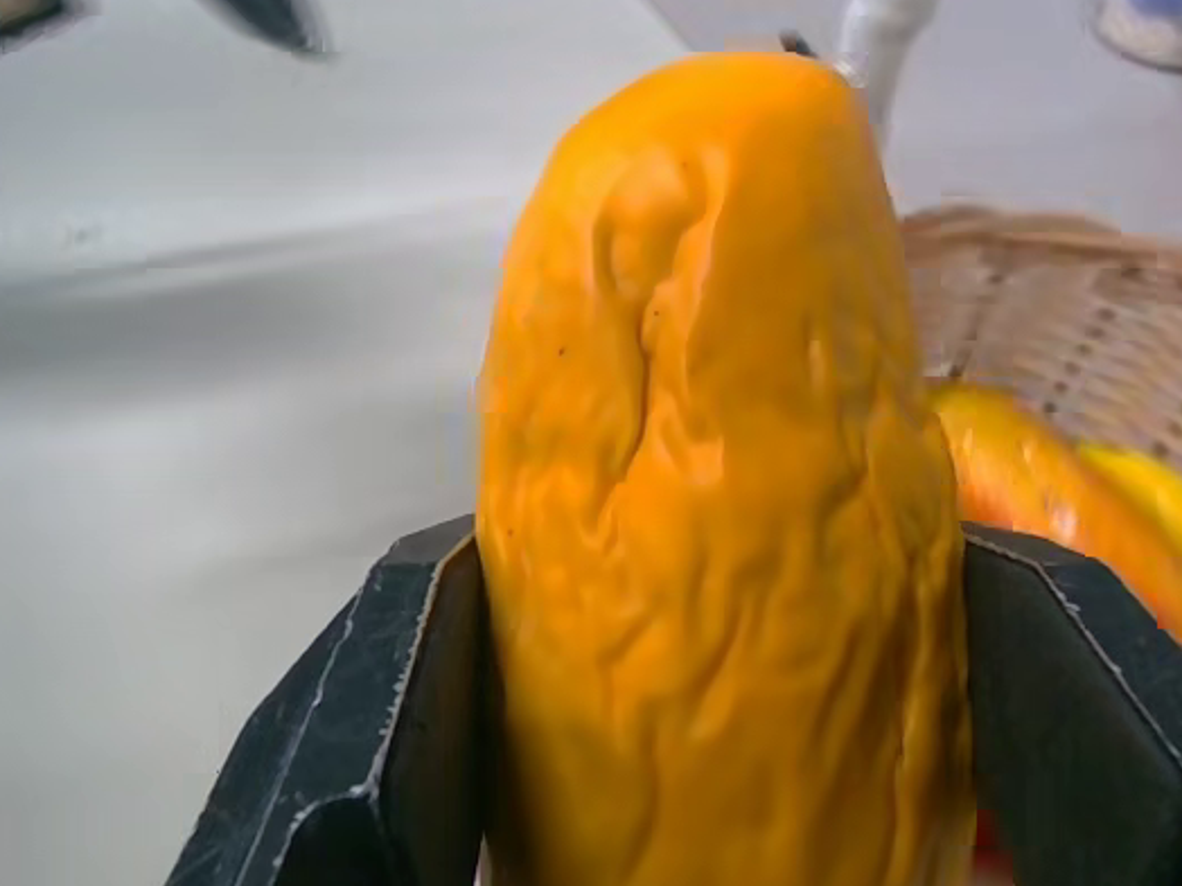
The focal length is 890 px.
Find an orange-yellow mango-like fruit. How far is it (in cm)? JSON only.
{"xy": [709, 519], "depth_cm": 7.3}
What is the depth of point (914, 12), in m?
0.18
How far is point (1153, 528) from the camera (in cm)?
25.0
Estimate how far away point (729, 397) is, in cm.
7.5
